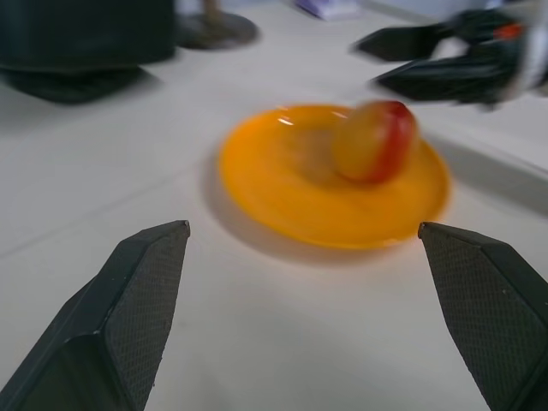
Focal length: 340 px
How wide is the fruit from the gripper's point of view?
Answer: about 2.9 inches
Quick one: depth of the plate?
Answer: about 11.4 inches
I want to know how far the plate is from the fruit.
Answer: about 3.2 inches
